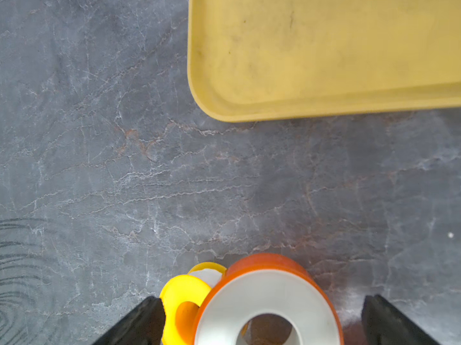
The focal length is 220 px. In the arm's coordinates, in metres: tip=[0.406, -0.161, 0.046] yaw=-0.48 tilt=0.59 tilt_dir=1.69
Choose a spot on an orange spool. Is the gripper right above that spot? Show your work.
Orange spool: at (222, 322)
Going straight down, the gripper lands at: (266, 298)
Offset right in the image: about -0.020 m
Offset up in the image: about -0.010 m
Image right, in the arm's axes = (cos(yaw), sin(yaw)) = (cos(-0.48), sin(-0.48)) = (0.887, -0.462)
Image up, in the arm's axes = (-sin(yaw), cos(yaw)) = (0.462, 0.887)
Move = offset right * image right + offset up * image up = -0.020 * (0.887, -0.462) + (-0.010) * (0.462, 0.887) = (-0.022, 0.000) m
Goal = tip + move = (0.406, -0.161) + (-0.022, 0.000) = (0.384, -0.161) m
Distance to move = sqrt((-0.022)^2 + 0.000^2) = 0.022 m
Lined up (within 0.02 m)? 0.022 >= 0.02, so no
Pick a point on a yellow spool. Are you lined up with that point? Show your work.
Yellow spool: at (180, 305)
Going straight down, the gripper lands at: (266, 298)
Offset right in the image: about -0.065 m
Offset up in the image: about -0.023 m
Image right, in the arm's axes = (cos(yaw), sin(yaw)) = (cos(-0.48), sin(-0.48)) = (0.887, -0.462)
Image up, in the arm's axes = (-sin(yaw), cos(yaw)) = (0.462, 0.887)
Move = offset right * image right + offset up * image up = -0.065 * (0.887, -0.462) + (-0.023) * (0.462, 0.887) = (-0.068, 0.010) m
Goal = tip + move = (0.406, -0.161) + (-0.068, 0.010) = (0.338, -0.151) m
Distance to move = sqrt((-0.068)^2 + 0.010^2) = 0.069 m
Lined up (within 0.02 m)? 0.069 >= 0.02, so no
